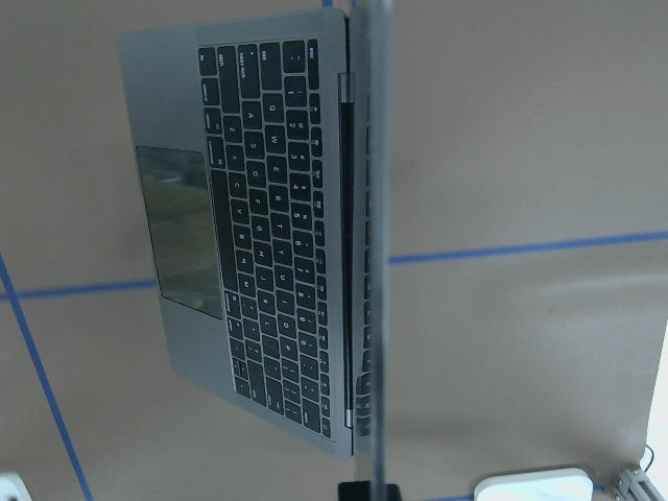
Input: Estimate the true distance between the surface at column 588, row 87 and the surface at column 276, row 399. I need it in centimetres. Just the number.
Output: 39.8
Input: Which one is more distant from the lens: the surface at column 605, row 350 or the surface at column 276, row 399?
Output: surface at column 605, row 350
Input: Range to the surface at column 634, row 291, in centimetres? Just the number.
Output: 53.5
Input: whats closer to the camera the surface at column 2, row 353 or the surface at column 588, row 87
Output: surface at column 588, row 87
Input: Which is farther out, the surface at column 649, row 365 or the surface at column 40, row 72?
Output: surface at column 649, row 365
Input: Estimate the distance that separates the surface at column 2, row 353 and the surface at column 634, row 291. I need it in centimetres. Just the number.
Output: 72.2
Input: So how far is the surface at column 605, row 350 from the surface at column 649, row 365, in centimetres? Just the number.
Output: 6.1
